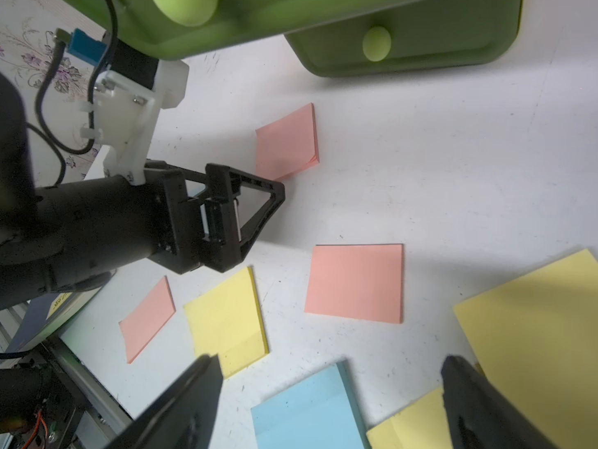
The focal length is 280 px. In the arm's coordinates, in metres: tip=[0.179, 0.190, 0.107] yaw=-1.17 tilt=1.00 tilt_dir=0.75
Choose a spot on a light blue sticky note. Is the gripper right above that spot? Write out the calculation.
Light blue sticky note: pixel (309, 426)
Where the gripper would land: (401, 364)
Offset right in the picture ≈ -0.062 m
Offset up in the picture ≈ -0.034 m
Picture right, in the arm's axes = (cos(yaw), sin(yaw)) = (cos(-1.17), sin(-1.17)) = (0.390, -0.921)
Picture up, in the arm's axes = (-sin(yaw), cos(yaw)) = (0.921, 0.390)
Move = offset right · picture right + offset up · picture up = -0.062 · (0.390, -0.921) + (-0.034) · (0.921, 0.390) = (-0.055, 0.044) m
Target = tip + move = (0.179, 0.190) + (-0.055, 0.044) = (0.124, 0.234) m
Distance to move = √((-0.055)² + 0.044²) = 0.070 m
Lined up (within 0.02 m)? 0.070 ≥ 0.02, so no
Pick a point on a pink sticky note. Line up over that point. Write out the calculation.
Pink sticky note: pixel (355, 285)
Where the gripper would land: (401, 364)
Offset right in the picture ≈ -0.029 m
Offset up in the picture ≈ 0.050 m
Picture right, in the arm's axes = (cos(yaw), sin(yaw)) = (cos(-1.17), sin(-1.17)) = (0.390, -0.921)
Picture up, in the arm's axes = (-sin(yaw), cos(yaw)) = (0.921, 0.390)
Move = offset right · picture right + offset up · picture up = -0.029 · (0.390, -0.921) + 0.050 · (0.921, 0.390) = (0.035, 0.046) m
Target = tip + move = (0.179, 0.190) + (0.035, 0.046) = (0.214, 0.236) m
Distance to move = √(0.035² + 0.046²) = 0.058 m
Lined up before moving (within 0.02 m)? 0.058 ≥ 0.02, so no
